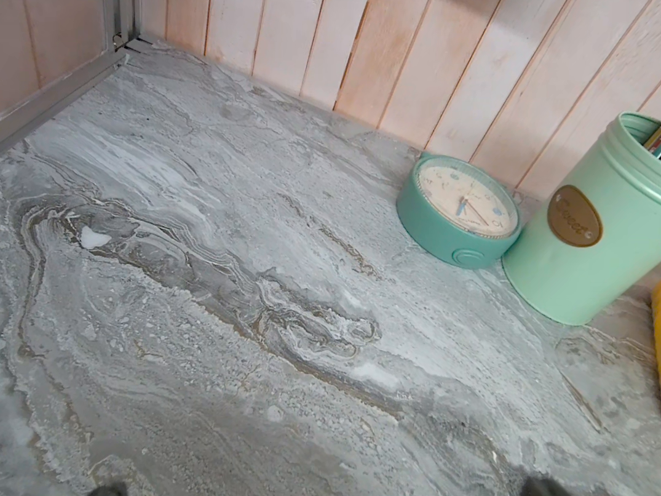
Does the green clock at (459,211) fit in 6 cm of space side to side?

nope

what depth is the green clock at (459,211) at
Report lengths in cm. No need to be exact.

Roughly 40 cm.

